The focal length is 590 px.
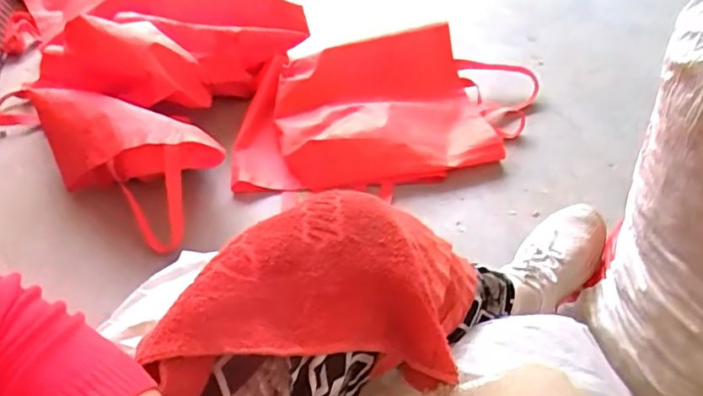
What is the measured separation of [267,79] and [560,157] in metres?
0.576

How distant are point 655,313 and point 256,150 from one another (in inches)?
27.13

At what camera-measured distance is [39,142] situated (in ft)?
3.676

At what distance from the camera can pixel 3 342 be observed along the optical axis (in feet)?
0.919

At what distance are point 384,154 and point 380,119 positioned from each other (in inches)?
2.98

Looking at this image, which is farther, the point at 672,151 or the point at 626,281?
the point at 626,281

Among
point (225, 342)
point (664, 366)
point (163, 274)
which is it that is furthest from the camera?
point (163, 274)

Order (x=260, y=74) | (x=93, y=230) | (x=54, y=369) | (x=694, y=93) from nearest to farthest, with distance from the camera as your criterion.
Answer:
(x=54, y=369) → (x=694, y=93) → (x=93, y=230) → (x=260, y=74)

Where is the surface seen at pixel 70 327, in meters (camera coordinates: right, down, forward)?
(-0.144, 0.066, 0.304)

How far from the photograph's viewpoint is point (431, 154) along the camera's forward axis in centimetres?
104.7

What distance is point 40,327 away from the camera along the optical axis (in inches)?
11.67

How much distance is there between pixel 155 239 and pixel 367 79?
1.636ft

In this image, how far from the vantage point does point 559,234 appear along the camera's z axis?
0.780m

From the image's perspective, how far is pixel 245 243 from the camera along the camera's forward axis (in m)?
0.409

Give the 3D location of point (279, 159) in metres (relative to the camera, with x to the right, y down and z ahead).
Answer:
(-0.127, -0.068, 1.049)

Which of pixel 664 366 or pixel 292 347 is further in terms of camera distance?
pixel 664 366

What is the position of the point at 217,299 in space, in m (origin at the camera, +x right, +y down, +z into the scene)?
(-0.085, 0.064, 0.377)

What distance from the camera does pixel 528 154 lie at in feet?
3.642

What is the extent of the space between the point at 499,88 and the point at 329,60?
1.240ft

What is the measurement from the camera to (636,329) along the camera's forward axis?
26.46 inches

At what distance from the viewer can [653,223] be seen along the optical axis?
0.606m

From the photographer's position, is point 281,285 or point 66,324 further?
point 281,285

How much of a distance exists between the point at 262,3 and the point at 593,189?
73.3 centimetres
